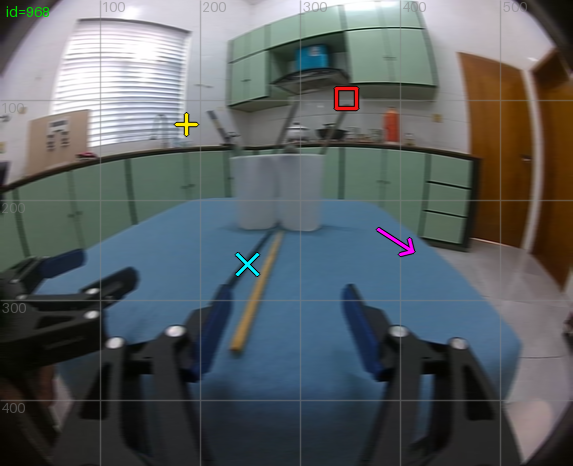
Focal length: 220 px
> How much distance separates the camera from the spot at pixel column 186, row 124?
It's about 1.92 m away.
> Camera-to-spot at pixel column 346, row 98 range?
It's about 1.98 m away.
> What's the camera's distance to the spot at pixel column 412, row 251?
That's 0.26 m.
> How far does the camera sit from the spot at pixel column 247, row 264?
It's 0.24 m away.
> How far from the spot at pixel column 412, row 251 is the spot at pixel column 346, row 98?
Estimated: 2.32 m.
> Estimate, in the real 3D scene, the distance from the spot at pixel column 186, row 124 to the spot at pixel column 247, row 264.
roughly 2.29 m
